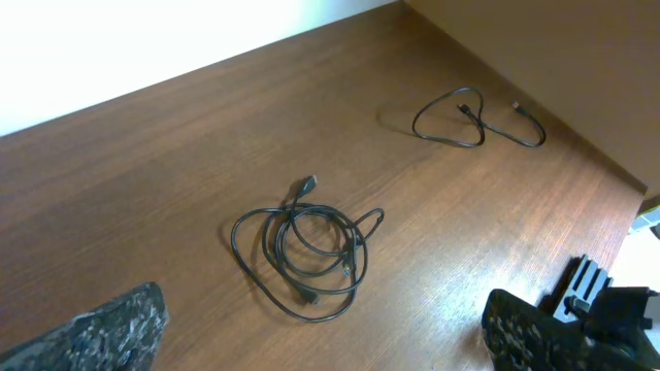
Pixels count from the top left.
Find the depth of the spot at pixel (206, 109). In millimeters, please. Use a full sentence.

The camera sees the spot at pixel (206, 109) at a depth of 613 mm.

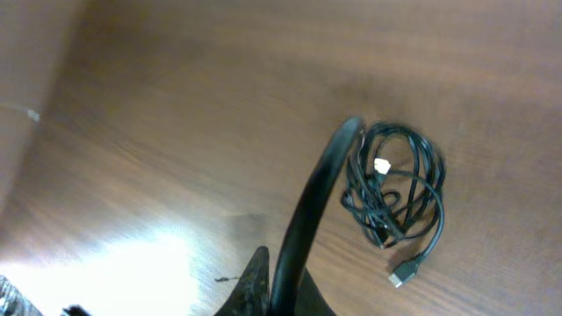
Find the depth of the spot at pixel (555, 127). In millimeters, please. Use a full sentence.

The camera sees the spot at pixel (555, 127) at a depth of 328 mm.

